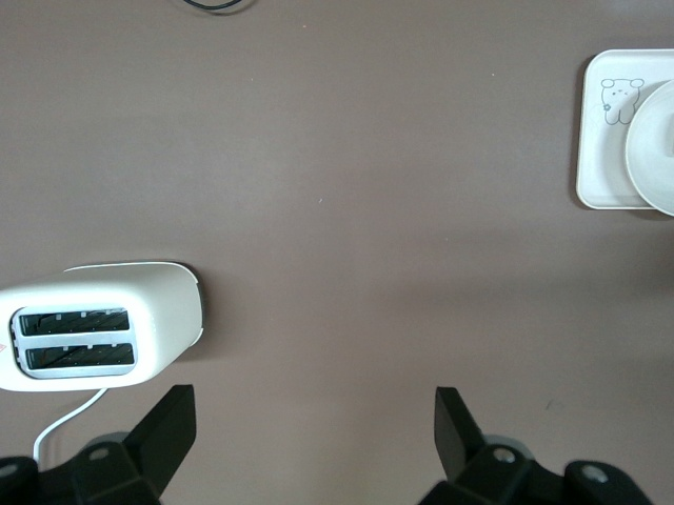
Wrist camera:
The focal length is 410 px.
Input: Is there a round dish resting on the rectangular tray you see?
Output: Yes, there is.
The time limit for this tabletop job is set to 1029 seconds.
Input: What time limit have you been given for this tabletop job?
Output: 1029 seconds
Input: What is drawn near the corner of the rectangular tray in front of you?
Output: A cartoon animal outline
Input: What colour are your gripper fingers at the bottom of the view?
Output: Black
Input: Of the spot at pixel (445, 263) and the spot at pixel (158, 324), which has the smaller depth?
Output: The spot at pixel (158, 324).
